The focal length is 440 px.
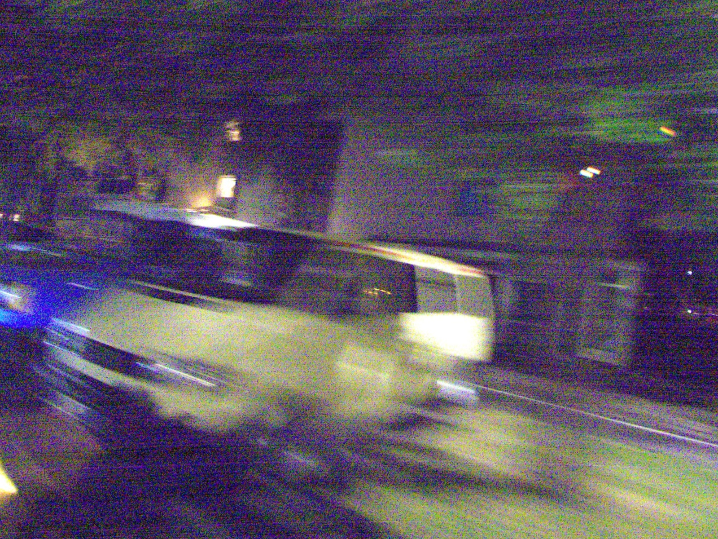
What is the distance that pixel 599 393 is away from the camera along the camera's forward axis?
874cm

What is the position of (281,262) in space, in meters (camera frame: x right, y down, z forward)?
(-0.82, -0.07, 4.74)

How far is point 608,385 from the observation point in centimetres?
1013

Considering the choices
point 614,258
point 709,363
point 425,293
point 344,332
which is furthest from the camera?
point 709,363

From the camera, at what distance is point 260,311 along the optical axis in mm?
2857

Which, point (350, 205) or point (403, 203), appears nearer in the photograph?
point (403, 203)

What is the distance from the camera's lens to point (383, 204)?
55.4 ft

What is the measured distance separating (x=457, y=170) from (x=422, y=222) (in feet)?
39.8

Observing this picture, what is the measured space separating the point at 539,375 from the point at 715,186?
8217mm

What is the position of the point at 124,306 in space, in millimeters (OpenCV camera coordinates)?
(-1585, 242, 3069)

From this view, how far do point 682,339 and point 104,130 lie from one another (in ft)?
75.8

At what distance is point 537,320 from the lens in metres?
13.8

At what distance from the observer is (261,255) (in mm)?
4813

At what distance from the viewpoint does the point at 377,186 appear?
1709cm

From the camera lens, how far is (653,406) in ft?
25.9

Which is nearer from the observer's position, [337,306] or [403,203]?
[337,306]

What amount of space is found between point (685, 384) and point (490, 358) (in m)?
5.46

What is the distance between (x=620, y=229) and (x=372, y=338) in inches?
447

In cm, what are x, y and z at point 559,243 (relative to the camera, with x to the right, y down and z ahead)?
(143, -18, 310)

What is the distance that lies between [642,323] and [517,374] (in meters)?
18.9

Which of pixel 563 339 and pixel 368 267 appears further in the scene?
pixel 368 267

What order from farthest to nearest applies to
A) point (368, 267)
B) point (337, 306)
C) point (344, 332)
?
point (368, 267), point (344, 332), point (337, 306)

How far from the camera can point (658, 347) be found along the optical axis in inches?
708
